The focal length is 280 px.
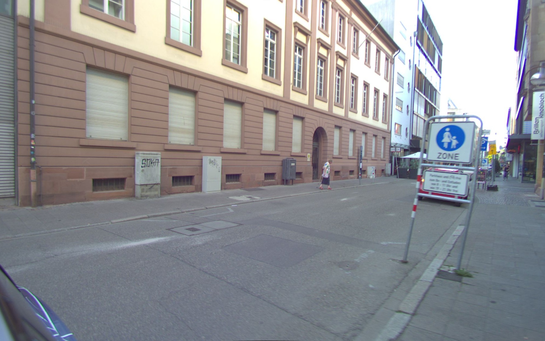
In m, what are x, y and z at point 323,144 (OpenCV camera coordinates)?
(3.95, -1.77, 20.39)

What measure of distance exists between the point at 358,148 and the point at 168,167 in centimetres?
1827

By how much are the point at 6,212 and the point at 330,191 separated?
504 inches

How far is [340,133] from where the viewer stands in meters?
22.0

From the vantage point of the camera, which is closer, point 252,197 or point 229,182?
point 252,197

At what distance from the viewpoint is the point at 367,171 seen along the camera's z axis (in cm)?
2620

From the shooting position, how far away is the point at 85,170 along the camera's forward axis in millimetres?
8423

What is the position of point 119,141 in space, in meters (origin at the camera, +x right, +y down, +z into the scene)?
(-4.95, -0.89, 9.40)

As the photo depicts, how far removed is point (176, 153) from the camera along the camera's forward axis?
10.8 metres

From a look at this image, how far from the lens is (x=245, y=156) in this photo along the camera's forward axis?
13.7 m

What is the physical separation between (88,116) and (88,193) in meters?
2.29

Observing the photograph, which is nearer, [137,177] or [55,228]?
[55,228]

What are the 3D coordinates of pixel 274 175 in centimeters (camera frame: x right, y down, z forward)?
(35, 31, 1568)

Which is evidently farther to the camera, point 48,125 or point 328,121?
point 328,121

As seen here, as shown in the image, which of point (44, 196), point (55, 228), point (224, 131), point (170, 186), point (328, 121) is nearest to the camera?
point (55, 228)

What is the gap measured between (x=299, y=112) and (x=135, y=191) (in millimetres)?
10792

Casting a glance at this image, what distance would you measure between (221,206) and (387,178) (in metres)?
21.8

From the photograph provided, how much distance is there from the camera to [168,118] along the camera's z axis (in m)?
10.6

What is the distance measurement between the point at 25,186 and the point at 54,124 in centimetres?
176

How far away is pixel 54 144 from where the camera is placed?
25.7 ft

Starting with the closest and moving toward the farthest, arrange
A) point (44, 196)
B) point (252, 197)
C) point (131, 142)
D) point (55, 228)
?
point (55, 228) < point (44, 196) < point (131, 142) < point (252, 197)

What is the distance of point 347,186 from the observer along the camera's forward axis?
58.5 feet

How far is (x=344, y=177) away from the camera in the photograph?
22440 mm
